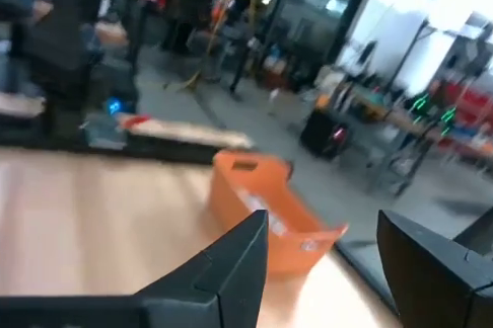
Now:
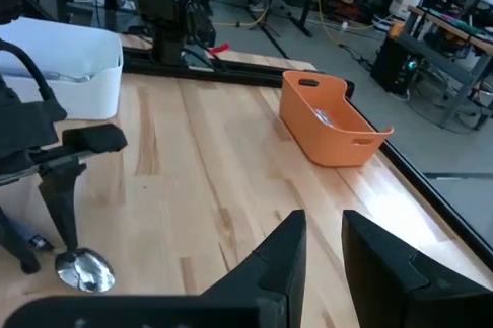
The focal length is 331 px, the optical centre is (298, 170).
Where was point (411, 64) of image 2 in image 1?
[337, 134]
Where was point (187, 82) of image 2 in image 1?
[86, 160]
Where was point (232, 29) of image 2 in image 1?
[159, 91]
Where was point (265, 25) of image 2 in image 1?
[194, 88]
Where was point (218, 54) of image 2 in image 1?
[136, 126]
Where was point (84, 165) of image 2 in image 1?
out of view
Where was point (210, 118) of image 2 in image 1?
[113, 214]
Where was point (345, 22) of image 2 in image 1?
[274, 90]
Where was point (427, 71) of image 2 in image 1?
[351, 140]
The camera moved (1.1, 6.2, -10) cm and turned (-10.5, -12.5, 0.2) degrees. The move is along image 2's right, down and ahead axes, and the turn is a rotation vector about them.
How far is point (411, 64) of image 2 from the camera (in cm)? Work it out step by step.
Same point in image 1: (337, 134)
Lens distortion: small
Without the rotation = (337, 134) rotated by (10.5, 12.5, -0.2) degrees = (416, 66)
Disparity in x = 416 − 411 = 5 px, too small to triangulate
Estimated depth ≈ 347.2 cm
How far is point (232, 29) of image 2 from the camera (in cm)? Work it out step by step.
Same point in image 1: (159, 91)
Lens distortion: small
Without the rotation = (159, 91) rotated by (10.5, 12.5, -0.2) degrees = (232, 31)
Disparity in y = 31 − 29 = 2 px, too small to triangulate
Estimated depth ≈ 362.4 cm
